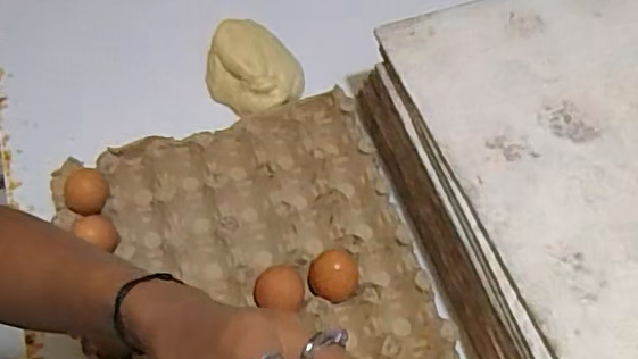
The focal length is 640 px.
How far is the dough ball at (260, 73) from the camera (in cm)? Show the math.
Endpoints: (205, 73), (303, 73)
Physical span ≈ 11.0 cm
Span in the image = 303 - 205 = 98 px
Depth = focal length × physical span / span in the image = 640 × 11.0 / 98 = 71.8 cm
